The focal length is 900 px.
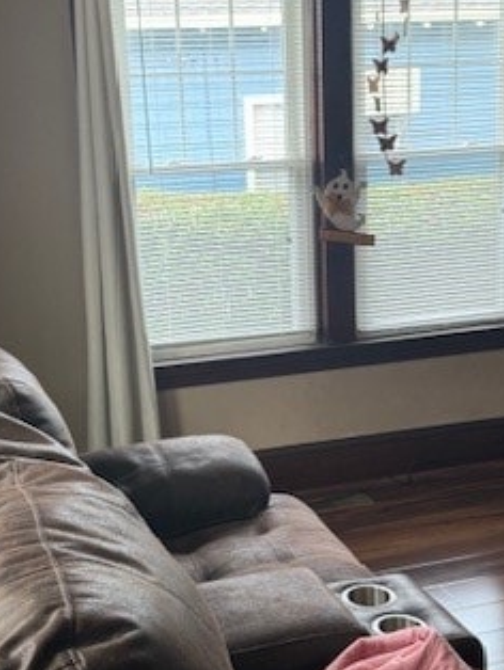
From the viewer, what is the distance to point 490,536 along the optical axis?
345 cm

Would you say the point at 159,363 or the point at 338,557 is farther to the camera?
the point at 159,363

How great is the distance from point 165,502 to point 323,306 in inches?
63.0

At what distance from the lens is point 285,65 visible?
3605 millimetres

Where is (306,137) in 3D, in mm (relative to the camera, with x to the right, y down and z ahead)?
(219, -803, 3688)

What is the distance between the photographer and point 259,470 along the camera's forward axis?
262cm

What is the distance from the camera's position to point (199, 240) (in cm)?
361

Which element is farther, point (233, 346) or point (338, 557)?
point (233, 346)

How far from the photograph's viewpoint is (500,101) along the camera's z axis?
13.0ft

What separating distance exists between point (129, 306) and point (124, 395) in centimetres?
34

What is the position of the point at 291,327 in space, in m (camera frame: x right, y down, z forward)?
(0.16, -0.03, 3.83)

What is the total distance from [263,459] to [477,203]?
146cm

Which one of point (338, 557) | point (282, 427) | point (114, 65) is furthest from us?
point (282, 427)

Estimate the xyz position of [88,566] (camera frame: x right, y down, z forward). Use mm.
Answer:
(-174, 246, 951)

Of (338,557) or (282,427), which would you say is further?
(282,427)

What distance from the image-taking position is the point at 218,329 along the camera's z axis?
3.71 metres

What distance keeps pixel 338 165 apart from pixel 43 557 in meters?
2.96

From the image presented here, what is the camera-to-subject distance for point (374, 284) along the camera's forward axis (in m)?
3.91

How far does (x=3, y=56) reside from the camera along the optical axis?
3216 mm

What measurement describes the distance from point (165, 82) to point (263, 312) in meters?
1.01

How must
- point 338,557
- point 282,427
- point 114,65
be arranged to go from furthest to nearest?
point 282,427
point 114,65
point 338,557

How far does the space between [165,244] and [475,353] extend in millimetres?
1500

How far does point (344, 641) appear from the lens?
67.0 inches
